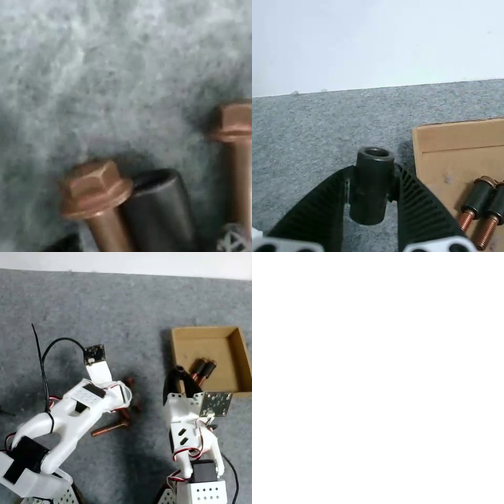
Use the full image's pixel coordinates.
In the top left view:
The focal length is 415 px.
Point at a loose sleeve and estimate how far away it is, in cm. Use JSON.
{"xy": [170, 233], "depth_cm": 11.4}
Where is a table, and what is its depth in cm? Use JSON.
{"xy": [82, 39], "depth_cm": 11.0}
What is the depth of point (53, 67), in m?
0.109
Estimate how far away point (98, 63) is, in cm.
11.1
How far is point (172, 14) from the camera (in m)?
0.113
